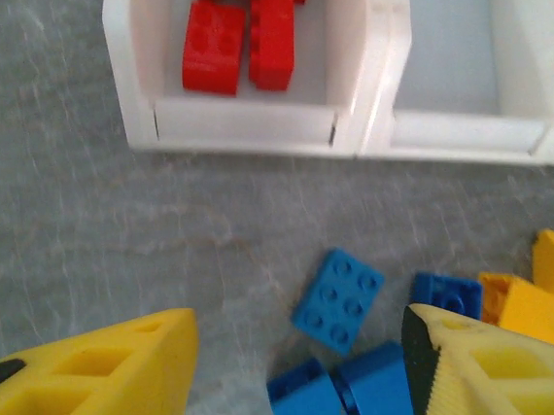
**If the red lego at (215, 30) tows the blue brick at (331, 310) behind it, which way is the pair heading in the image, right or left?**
left

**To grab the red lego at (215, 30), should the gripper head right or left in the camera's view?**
left

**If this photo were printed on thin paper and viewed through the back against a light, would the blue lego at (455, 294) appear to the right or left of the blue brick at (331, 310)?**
left

